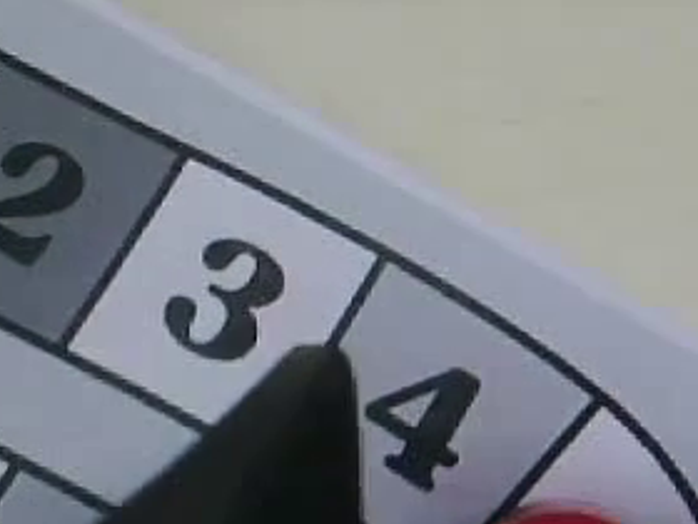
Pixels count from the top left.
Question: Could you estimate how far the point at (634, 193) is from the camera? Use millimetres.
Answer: 239 millimeters.

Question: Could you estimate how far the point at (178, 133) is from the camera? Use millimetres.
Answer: 254 millimeters.

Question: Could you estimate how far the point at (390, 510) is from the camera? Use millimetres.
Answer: 236 millimeters.

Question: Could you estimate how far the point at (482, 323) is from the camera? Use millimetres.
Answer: 239 millimeters.

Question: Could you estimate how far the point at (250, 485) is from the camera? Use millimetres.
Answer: 91 millimeters.

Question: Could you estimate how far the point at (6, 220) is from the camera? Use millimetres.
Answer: 257 millimeters.

